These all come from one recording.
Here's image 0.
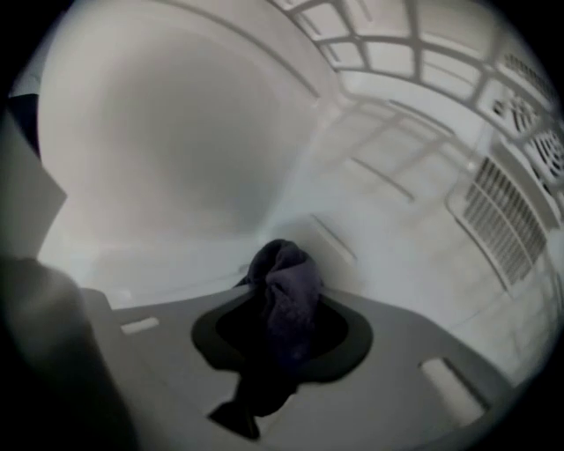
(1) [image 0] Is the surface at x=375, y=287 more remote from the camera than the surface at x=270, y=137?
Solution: No.
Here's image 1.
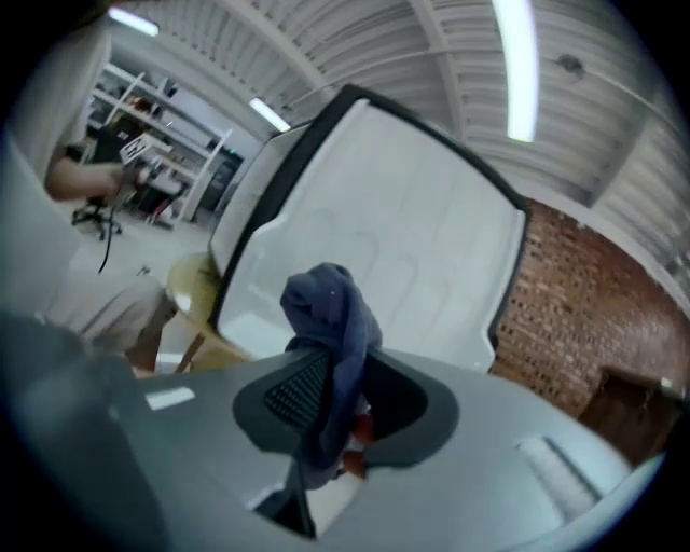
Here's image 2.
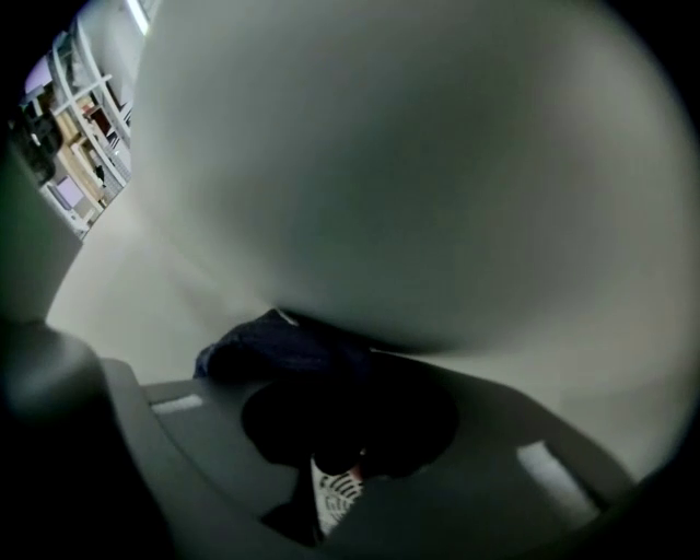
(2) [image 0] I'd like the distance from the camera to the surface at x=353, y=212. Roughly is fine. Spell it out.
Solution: Nine centimetres.
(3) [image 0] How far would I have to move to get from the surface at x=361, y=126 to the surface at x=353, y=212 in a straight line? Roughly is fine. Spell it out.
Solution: Seven centimetres.
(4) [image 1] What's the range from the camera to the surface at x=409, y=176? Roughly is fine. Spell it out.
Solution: Eighteen centimetres.
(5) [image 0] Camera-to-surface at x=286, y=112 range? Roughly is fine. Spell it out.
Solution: Nine centimetres.
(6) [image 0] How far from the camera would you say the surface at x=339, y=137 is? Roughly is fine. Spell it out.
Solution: Ten centimetres.
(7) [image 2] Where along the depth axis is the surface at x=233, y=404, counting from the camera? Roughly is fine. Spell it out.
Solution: Five centimetres.
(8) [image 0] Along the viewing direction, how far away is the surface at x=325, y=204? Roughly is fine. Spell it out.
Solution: Eleven centimetres.
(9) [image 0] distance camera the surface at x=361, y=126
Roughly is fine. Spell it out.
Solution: Eight centimetres.
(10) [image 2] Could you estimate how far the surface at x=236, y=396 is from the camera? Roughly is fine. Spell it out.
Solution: Six centimetres.
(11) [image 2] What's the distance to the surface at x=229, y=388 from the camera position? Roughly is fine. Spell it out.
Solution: Six centimetres.
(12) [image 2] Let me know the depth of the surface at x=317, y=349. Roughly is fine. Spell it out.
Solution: Nine centimetres.
